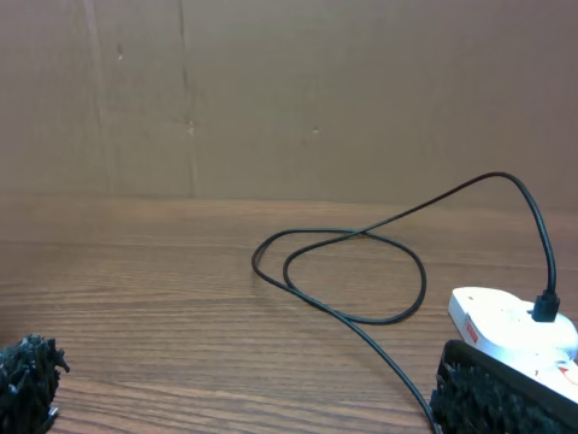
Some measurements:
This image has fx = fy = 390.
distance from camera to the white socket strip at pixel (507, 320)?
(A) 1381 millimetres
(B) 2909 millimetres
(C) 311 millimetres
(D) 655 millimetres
C
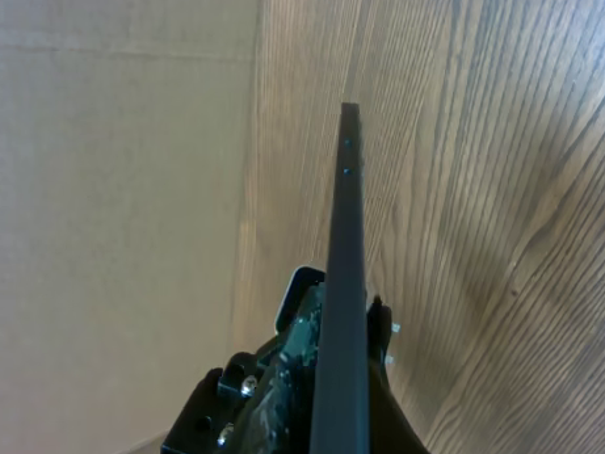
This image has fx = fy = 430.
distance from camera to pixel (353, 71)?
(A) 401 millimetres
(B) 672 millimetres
A
